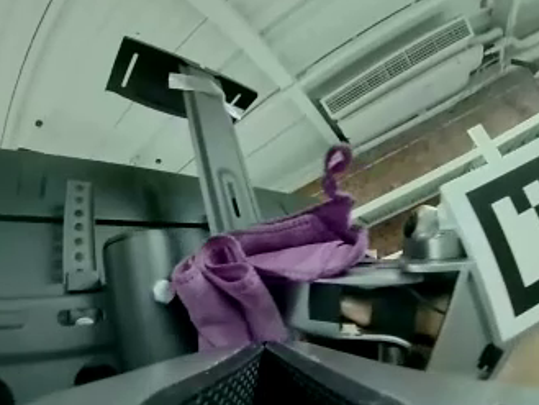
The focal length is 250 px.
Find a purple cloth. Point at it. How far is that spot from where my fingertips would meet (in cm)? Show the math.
Where the fingertips would meet: at (271, 338), depth ≈ 11.0 cm
Purple cloth: at (218, 282), depth ≈ 12.0 cm
Ahead = object depth - fingertip depth = 12.0 - 11.0 = 1.0 cm
Right of the fingertips ≈ -2.6 cm
Down from the fingertips ≈ -2.4 cm
Distance = √(ahead² + right² + down²) = √(1.0² + (-2.6)² + (-2.4)²) = 3.7 cm
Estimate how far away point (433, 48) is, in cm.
128.6
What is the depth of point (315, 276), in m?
0.11
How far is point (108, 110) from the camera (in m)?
1.44
